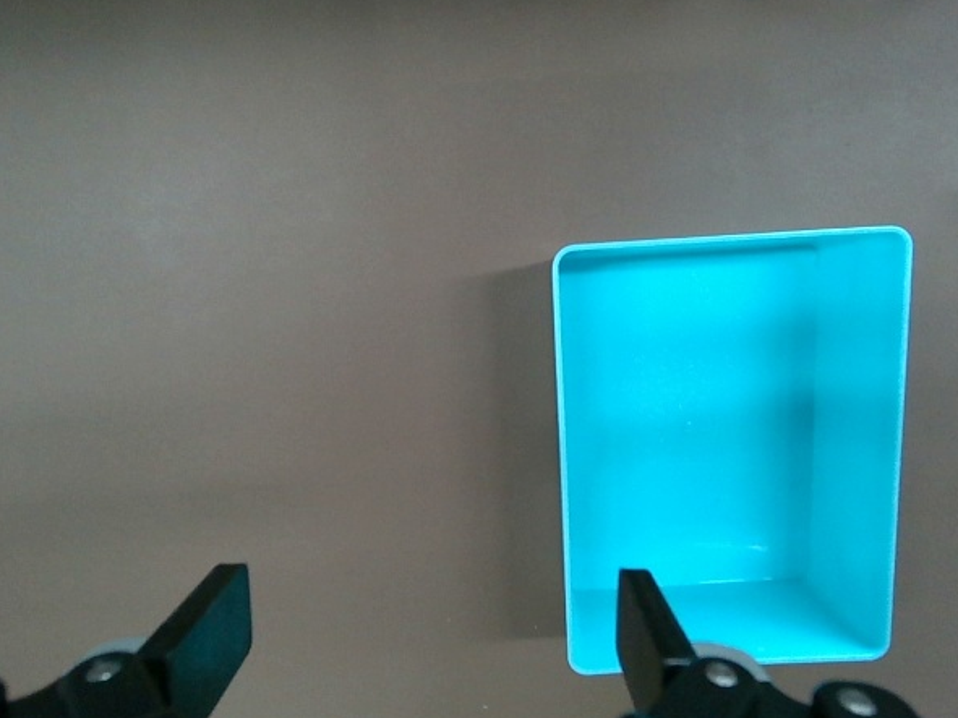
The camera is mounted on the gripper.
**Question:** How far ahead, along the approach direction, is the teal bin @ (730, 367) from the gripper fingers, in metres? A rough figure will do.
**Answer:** 0.37 metres.

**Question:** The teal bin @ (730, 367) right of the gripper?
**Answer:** Yes.

